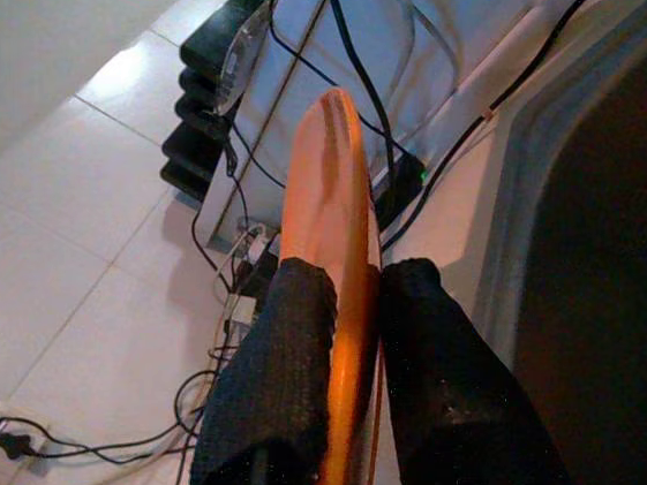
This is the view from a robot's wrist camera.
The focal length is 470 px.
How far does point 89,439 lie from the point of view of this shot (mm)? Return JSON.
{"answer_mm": 754}
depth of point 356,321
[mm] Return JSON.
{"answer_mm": 79}
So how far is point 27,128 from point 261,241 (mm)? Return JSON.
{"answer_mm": 561}
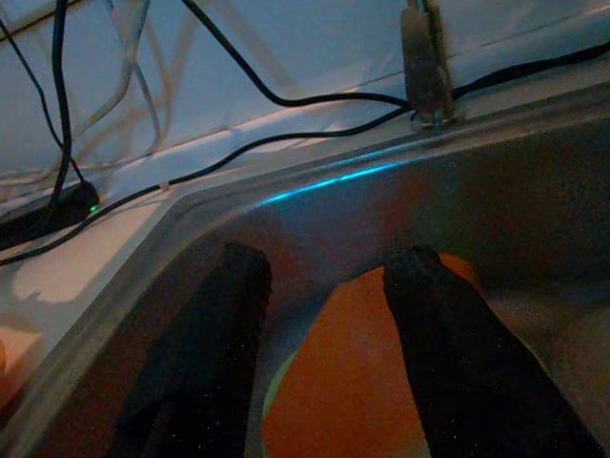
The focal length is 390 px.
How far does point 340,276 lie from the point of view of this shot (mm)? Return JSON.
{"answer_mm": 367}
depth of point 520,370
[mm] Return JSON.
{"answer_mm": 59}
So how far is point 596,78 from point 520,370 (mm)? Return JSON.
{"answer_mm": 336}
